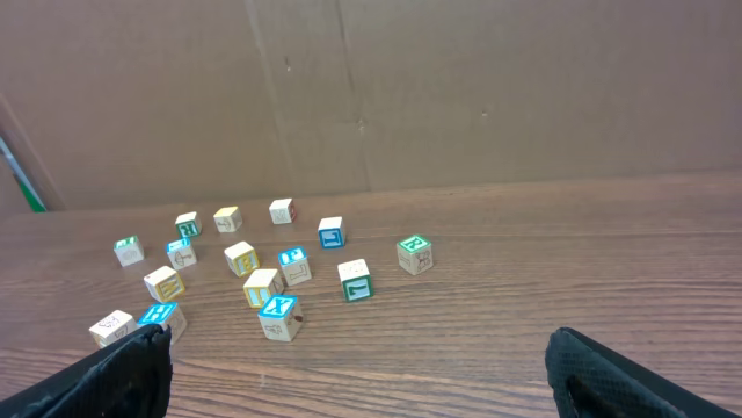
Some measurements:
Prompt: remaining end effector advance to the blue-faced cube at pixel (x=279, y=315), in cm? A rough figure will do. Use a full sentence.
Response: Along the tool axis, the blue-faced cube at pixel (x=279, y=315) sits beyond the tool tip by 20cm.

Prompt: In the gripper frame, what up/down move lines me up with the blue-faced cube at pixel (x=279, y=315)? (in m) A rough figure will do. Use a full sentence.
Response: For the arm to point straight at the blue-faced cube at pixel (x=279, y=315), its up/down shift in gripper coordinates is 0.16m down.

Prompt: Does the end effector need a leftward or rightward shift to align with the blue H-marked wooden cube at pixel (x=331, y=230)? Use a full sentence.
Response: Relative to the gripper, the blue H-marked wooden cube at pixel (x=331, y=230) is on the left.

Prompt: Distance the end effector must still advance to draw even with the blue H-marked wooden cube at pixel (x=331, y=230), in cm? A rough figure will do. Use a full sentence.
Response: Counting only the direction the gripper points, the blue H-marked wooden cube at pixel (x=331, y=230) is ahead of the jaw tips by 36cm.

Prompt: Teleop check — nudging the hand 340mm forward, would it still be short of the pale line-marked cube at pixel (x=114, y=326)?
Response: no

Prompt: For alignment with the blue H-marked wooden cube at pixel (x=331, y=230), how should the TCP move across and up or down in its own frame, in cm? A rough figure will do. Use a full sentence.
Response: In the end effector's frame, pointing the fingers straight at the blue H-marked wooden cube at pixel (x=331, y=230) calls for a shift of 5cm to the left and 16cm down.

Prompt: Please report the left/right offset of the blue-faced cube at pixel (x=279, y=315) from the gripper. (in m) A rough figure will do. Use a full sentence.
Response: The sideways correction needed to align the end effector with the blue-faced cube at pixel (x=279, y=315) is 0.08m to the left.

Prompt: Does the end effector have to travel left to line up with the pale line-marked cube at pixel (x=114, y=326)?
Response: yes

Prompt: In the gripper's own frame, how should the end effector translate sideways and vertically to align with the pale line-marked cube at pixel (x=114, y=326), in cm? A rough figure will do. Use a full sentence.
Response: The sideways and vertical offset from the gripper's axis to the pale line-marked cube at pixel (x=114, y=326) is 26cm to the left and 19cm down.

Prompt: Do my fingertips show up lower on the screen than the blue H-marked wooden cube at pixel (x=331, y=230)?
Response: Yes.

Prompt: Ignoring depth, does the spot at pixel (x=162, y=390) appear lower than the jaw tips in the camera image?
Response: Yes.

